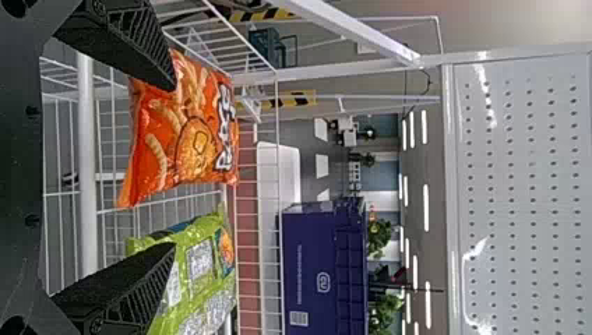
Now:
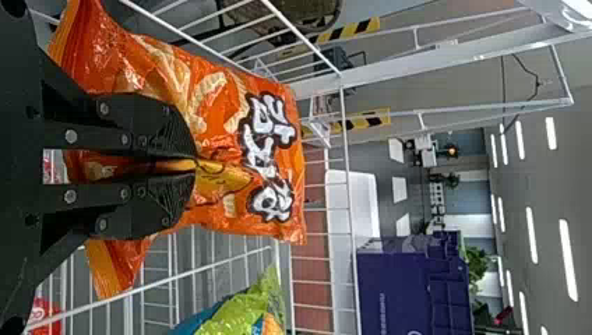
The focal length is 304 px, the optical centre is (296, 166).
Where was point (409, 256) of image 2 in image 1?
[322, 214]
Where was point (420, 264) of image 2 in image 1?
[330, 220]
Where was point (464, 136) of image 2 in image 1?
[381, 119]
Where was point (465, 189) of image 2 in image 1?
[379, 168]
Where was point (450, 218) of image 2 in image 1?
[364, 194]
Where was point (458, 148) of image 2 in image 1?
[375, 130]
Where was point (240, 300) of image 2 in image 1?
[206, 218]
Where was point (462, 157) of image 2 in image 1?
[378, 138]
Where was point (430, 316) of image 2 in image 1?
[335, 259]
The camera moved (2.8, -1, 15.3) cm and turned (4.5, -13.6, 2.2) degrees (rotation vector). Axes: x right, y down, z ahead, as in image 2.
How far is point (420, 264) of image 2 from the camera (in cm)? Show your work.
Same point in image 1: (330, 220)
Lens distortion: small
Without the rotation = (330, 220) rotated by (-4.5, 13.6, -2.2) degrees = (411, 246)
Parallax in y = 246 − 264 = -18 px
Pixels from centre = 246 − 166 = 80 px
Depth = (focal length × move down − pixels from centre × move ahead) ÷ parallax = (304 × (-1) − 80 × 15.3) ÷ (-18) = (-304 − 1224) ÷ (-18) = -1528 ÷ (-18) = 84.9 cm
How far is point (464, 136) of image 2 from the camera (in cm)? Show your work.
Same point in image 1: (381, 119)
Lens distortion: small
Without the rotation = (381, 119) rotated by (-4.5, 13.6, -2.2) degrees = (463, 135)
Parallax in x = 463 − 464 = -1 px, too small to triangulate
Depth by eye ≈ 761.5 cm
